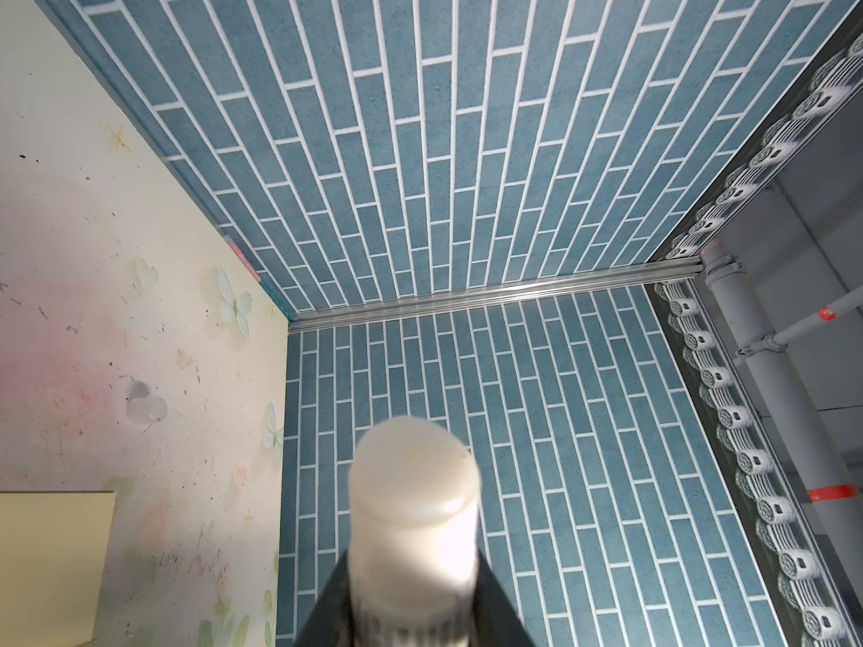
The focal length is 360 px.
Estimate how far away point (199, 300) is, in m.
0.503
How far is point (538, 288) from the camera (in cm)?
83.9
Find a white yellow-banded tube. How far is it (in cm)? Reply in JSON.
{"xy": [412, 562], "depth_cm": 7.1}
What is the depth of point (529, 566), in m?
0.661
